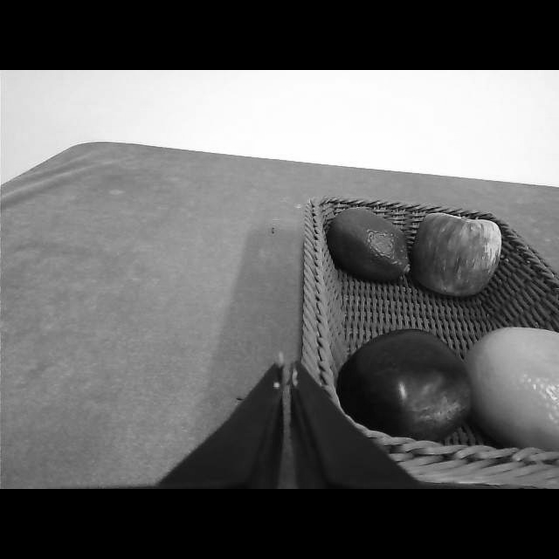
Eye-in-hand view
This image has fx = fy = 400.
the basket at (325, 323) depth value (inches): 9.0
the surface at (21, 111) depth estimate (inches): 26.7
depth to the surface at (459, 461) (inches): 6.3
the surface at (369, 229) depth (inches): 13.8
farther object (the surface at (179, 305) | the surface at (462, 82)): surface at (462, 82)
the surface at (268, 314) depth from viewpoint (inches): 13.2
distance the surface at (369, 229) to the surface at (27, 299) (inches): 11.4
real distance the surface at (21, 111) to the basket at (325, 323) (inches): 28.6
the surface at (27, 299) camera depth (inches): 12.7
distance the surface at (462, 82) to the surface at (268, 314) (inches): 21.2
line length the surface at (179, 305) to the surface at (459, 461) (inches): 9.6
